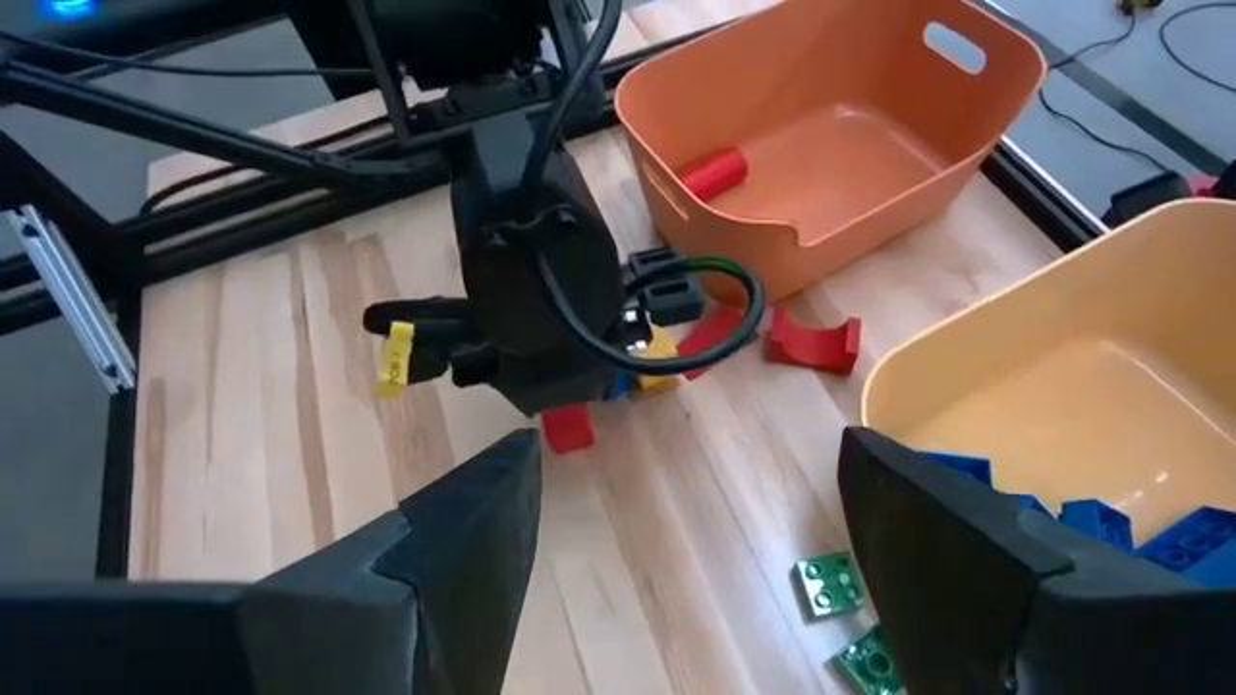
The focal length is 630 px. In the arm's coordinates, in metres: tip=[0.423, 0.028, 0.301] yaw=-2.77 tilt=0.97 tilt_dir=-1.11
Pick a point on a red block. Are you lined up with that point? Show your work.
Red block: pixel (821, 348)
Spot straight below the gripper: (717, 684)
Offset right in the picture: about 0.092 m
Offset up in the picture: about 0.213 m
Picture right, in the arm's axes = (cos(yaw), sin(yaw)) = (cos(-2.77), sin(-2.77)) = (-0.932, -0.363)
Picture up, in the arm's axes = (-sin(yaw), cos(yaw)) = (0.363, -0.932)
Move = offset right * picture right + offset up * picture up = 0.092 * (-0.932, -0.363) + 0.213 * (0.363, -0.932) = (-0.008, -0.232) m
Goal = tip + move = (0.423, 0.028) + (-0.008, -0.232) = (0.415, -0.204) m
Length of the move = sqrt((-0.008)^2 + (-0.232)^2) = 0.232 m
Lined up (within 0.02 m)? 0.232 >= 0.02, so no
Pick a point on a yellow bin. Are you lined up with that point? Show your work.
Yellow bin: pixel (1070, 383)
Spot straight below the gripper: (717, 684)
Offset right in the picture: about 0.255 m
Offset up in the picture: about 0.179 m
Picture right, in the arm's axes = (cos(yaw), sin(yaw)) = (cos(-2.77), sin(-2.77)) = (-0.932, -0.363)
Picture up, in the arm's axes = (-sin(yaw), cos(yaw)) = (0.363, -0.932)
Move = offset right * picture right + offset up * picture up = 0.255 * (-0.932, -0.363) + 0.179 * (0.363, -0.932) = (-0.173, -0.259) m
Goal = tip + move = (0.423, 0.028) + (-0.173, -0.259) = (0.250, -0.231) m
Length of the move = sqrt((-0.173)^2 + (-0.259)^2) = 0.311 m
Lined up (within 0.02 m)? 0.311 >= 0.02, so no
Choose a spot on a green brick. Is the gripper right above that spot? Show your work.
Green brick: pixel (825, 572)
Spot straight below the gripper: (717, 684)
Offset right in the picture: about 0.068 m
Offset up in the picture: about 0.056 m
Picture right, in the arm's axes = (cos(yaw), sin(yaw)) = (cos(-2.77), sin(-2.77)) = (-0.932, -0.363)
Picture up, in the arm's axes = (-sin(yaw), cos(yaw)) = (0.363, -0.932)
Move = offset right * picture right + offset up * picture up = 0.068 * (-0.932, -0.363) + 0.056 * (0.363, -0.932) = (-0.043, -0.077) m
Goal = tip + move = (0.423, 0.028) + (-0.043, -0.077) = (0.380, -0.049) m
Length of the move = sqrt((-0.043)^2 + (-0.077)^2) = 0.088 m
Lined up (within 0.02 m)? 0.088 >= 0.02, so no
